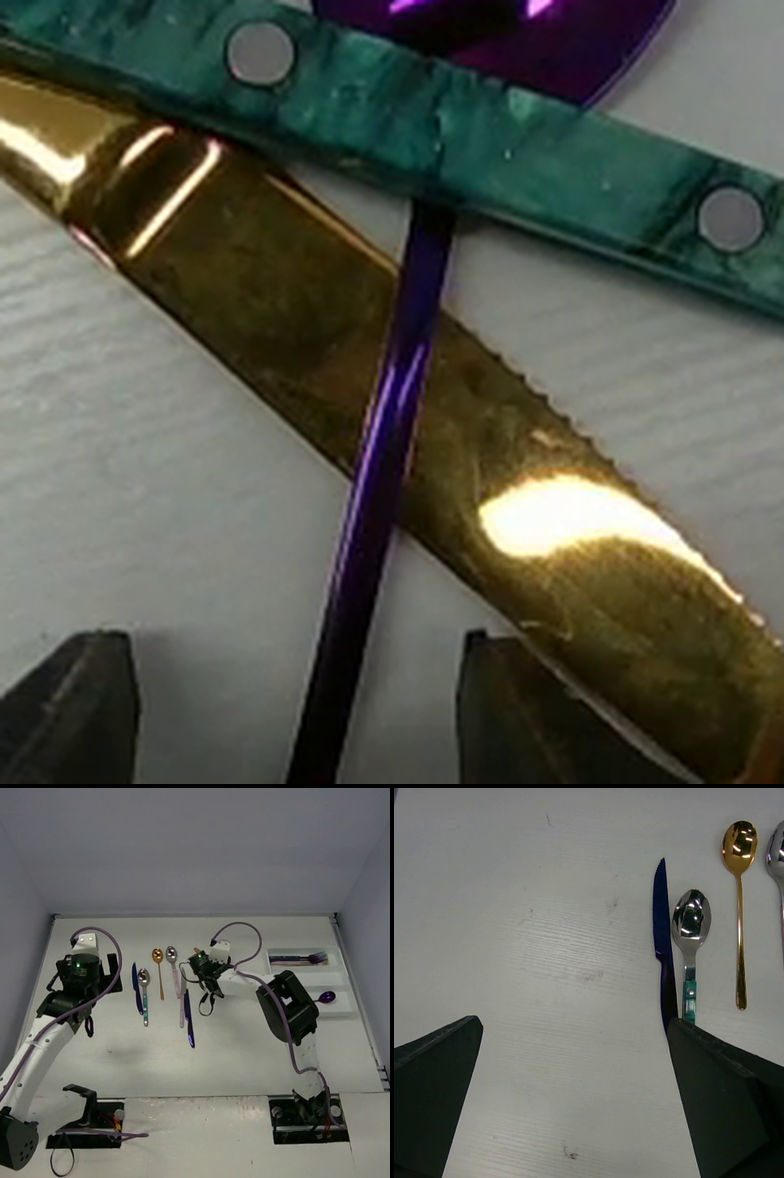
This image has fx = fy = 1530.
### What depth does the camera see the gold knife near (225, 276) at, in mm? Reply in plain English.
That's 148 mm.

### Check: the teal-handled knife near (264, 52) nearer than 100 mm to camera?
nope

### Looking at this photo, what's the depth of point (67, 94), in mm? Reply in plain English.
The camera is 147 mm from point (67, 94).

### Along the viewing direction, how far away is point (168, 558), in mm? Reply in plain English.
Close to 149 mm.

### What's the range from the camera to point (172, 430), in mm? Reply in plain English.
Estimated at 150 mm.

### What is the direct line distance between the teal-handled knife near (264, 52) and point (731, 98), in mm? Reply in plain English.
Around 47 mm.

